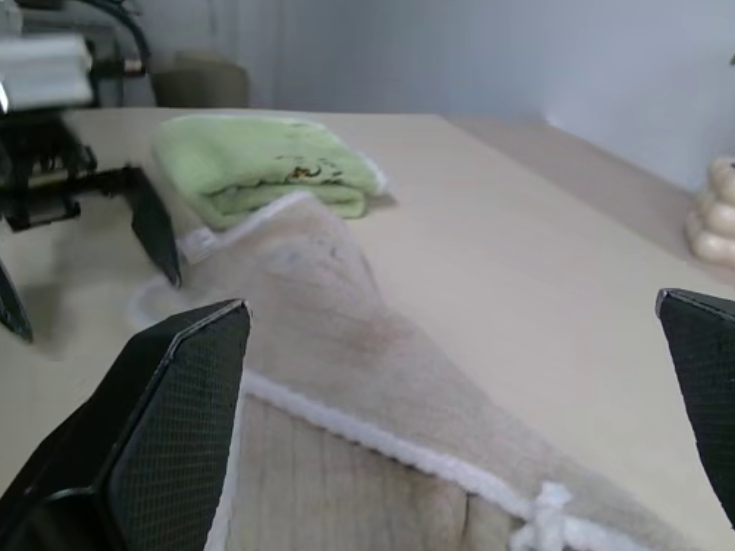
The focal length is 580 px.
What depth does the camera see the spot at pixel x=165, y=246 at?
Approximately 320 mm.

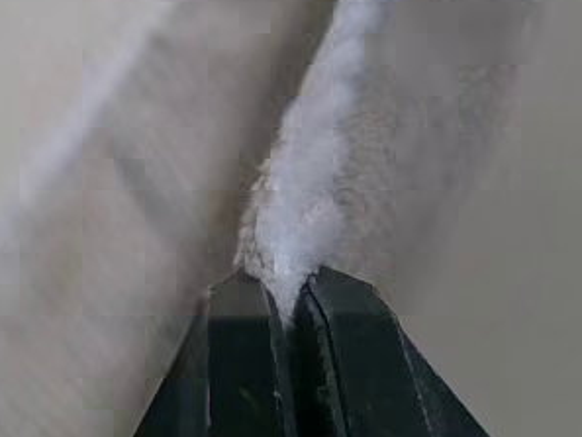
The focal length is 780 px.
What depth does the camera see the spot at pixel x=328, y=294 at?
Approximately 82 mm.

